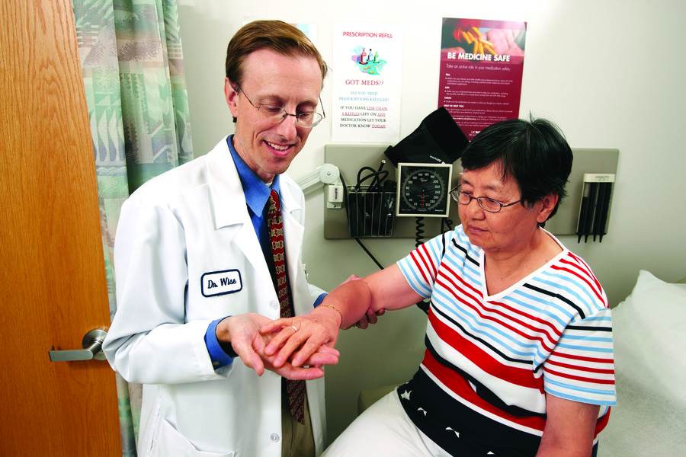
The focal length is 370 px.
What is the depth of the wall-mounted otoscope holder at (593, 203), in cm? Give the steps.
Endpoints: (594, 173), (585, 242)
Real size ≈ 30.0 cm
Size in the image = √((594 - 585)² + (242 - 173)²) = 70 px
Distance from the camera = focal length × real size / size in the image = 370 × 30.0 / 70 = 158.6 cm
